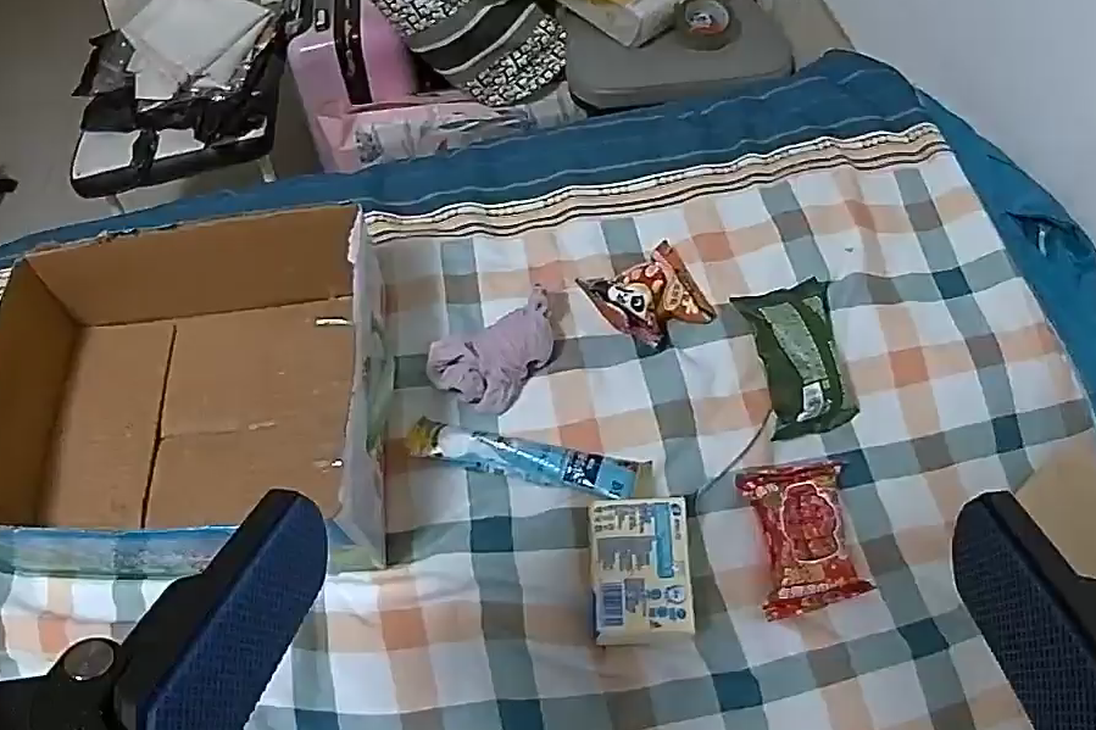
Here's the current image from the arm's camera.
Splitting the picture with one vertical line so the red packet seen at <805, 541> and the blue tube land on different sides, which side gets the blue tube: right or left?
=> left
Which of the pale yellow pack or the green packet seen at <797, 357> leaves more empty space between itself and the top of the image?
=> the pale yellow pack
